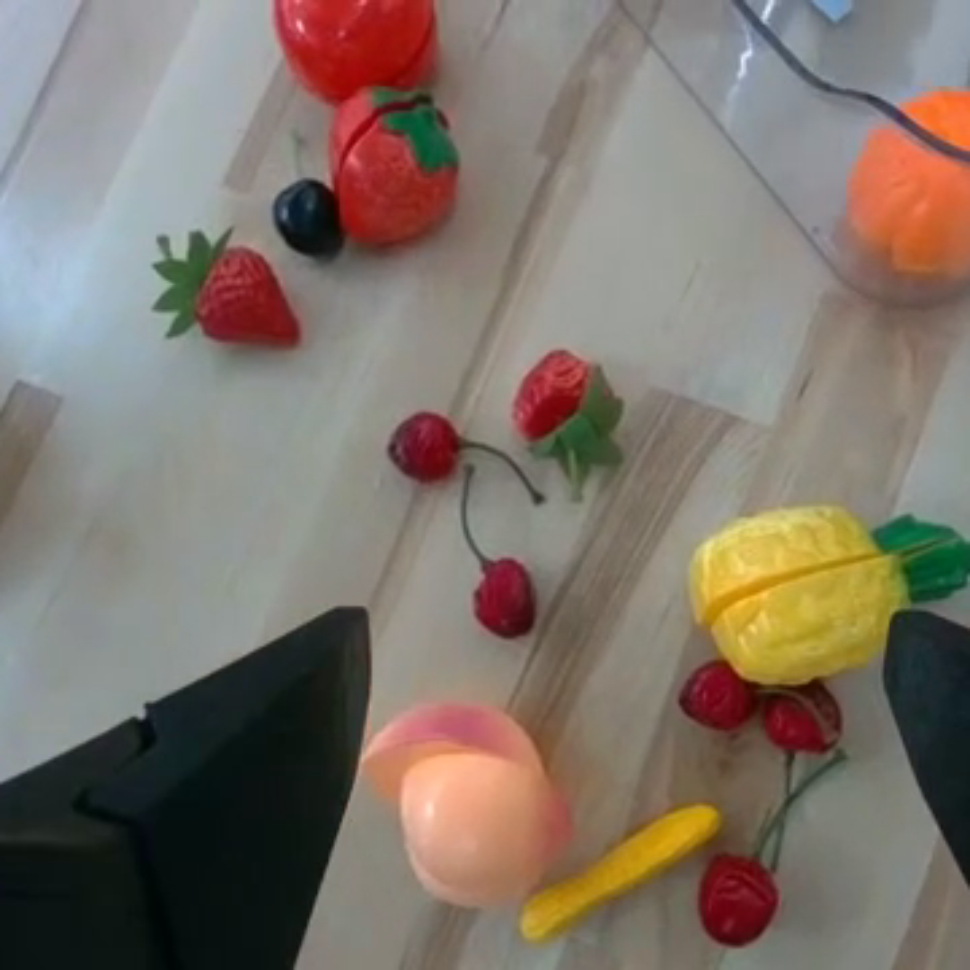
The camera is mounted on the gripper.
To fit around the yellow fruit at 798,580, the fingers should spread 1.7 in.
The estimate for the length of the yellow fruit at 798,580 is 2.9 in.
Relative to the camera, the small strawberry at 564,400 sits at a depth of 10.2 in.
